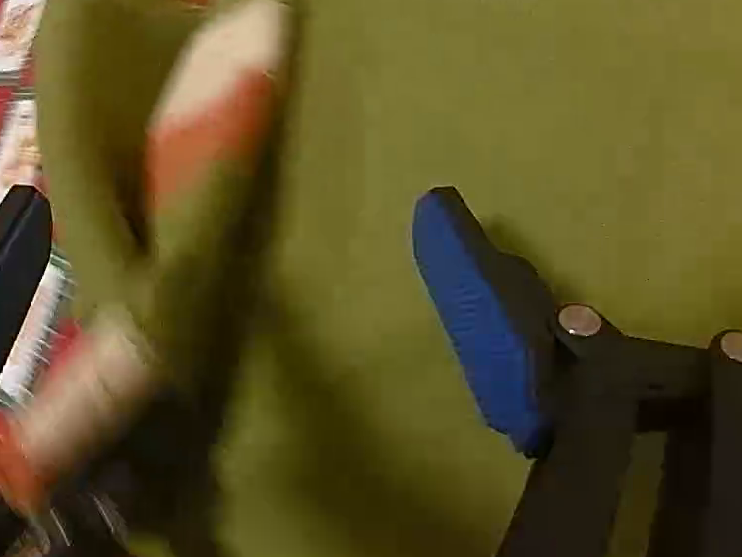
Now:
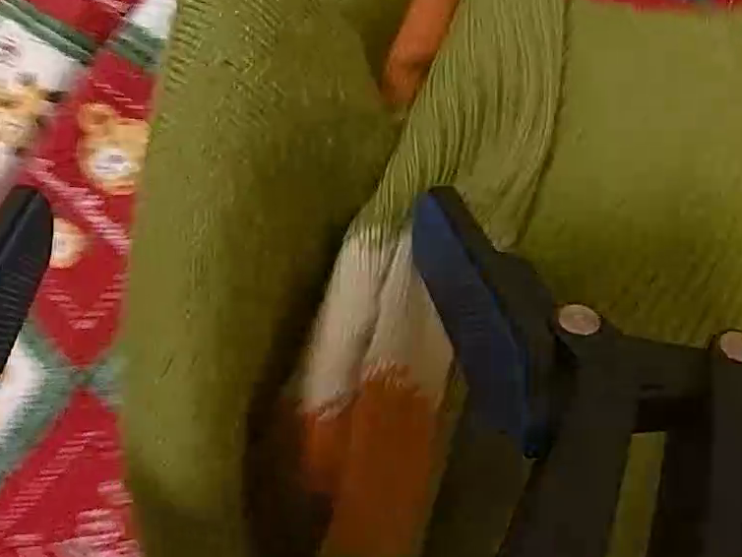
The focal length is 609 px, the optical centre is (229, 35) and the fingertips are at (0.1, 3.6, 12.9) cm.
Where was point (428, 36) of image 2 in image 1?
out of view
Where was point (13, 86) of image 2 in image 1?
[25, 131]
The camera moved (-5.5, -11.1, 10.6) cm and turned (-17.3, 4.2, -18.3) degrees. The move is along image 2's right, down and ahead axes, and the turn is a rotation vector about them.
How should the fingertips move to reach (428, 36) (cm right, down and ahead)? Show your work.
Same point in image 1: out of view, so can't triangulate
Depth by eye ≈ 14.3 cm
Right of the camera ≈ 4.9 cm
Down from the camera ≈ 0.0 cm
Offset = (right, down, depth) − fingertips = (4.9, 0.0, 14.3) − (0.1, 3.6, 12.9) = (4.8, -3.6, 1.4) cm
If I closed now, would that point be between the fingertips? no
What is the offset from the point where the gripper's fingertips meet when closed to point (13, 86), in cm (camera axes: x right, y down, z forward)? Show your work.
Same point in image 1: (25, 131)
Lens distortion: small
Corrected for the turn = (25, 131) rotated by (17.3, -4.2, 18.3) degrees = (-20, -131)
Parallax in y = -131 − 86 = -217 px
Pixels from centre = -131 − 35 = -166 px
Depth = (focal length × move down − pixels from centre × move ahead) ÷ parallax = (609 × (-11.1) − (-166) × 10.6) ÷ (-217) = (-6759.9 − (-1759.6)) ÷ (-217) = -5000.3 ÷ (-217) = 23.0 cm
Right of the camera ≈ -8.5 cm
Down from the camera ≈ 2.0 cm
Offset = (right, down, depth) − fingertips = (-8.5, 2.0, 23.0) − (0.1, 3.6, 12.9) = (-8.6, -1.6, 10.1) cm
If I closed now, would that point be between the fingertips? no
